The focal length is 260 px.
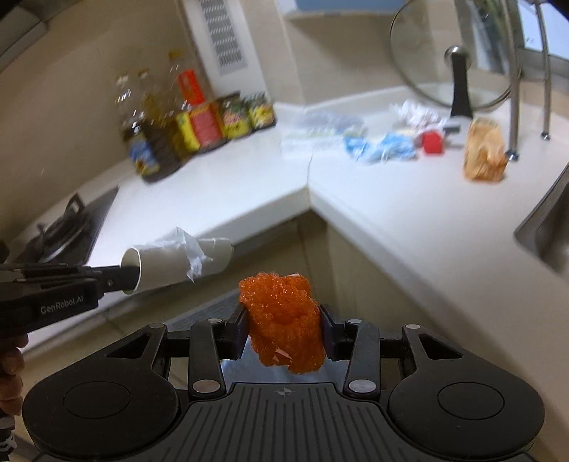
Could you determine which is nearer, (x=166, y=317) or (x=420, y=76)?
(x=166, y=317)

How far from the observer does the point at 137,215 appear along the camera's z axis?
0.455 meters

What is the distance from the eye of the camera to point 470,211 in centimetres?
23.3

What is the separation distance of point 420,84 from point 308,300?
752 millimetres

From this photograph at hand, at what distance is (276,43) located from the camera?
464 mm

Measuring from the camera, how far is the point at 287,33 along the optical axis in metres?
0.407

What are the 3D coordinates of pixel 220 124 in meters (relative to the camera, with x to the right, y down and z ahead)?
(-0.156, -0.314, 0.617)

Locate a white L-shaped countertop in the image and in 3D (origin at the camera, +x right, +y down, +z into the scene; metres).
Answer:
(408,220), at (0.129, -0.027, 0.248)

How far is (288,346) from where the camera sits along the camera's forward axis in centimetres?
11.3

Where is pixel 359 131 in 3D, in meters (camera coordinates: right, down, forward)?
(0.141, -0.211, 0.438)

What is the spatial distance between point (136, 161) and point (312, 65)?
451 millimetres

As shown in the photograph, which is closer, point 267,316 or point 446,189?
point 267,316

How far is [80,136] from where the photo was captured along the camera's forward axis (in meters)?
0.626

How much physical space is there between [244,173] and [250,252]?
5.86 inches

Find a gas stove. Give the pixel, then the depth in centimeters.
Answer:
(67, 223), 48.8 centimeters

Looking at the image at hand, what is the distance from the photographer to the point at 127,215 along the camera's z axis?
0.476 meters

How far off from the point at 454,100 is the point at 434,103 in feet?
0.428

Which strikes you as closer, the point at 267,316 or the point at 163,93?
the point at 267,316

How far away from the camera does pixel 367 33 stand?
448 mm
